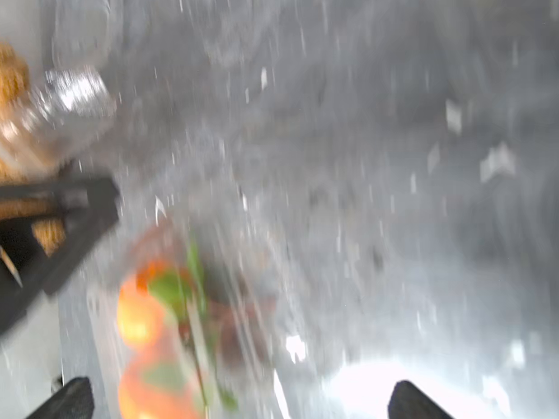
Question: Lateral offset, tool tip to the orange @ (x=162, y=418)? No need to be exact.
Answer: 2 in to the left

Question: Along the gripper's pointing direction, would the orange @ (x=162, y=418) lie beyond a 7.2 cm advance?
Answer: no

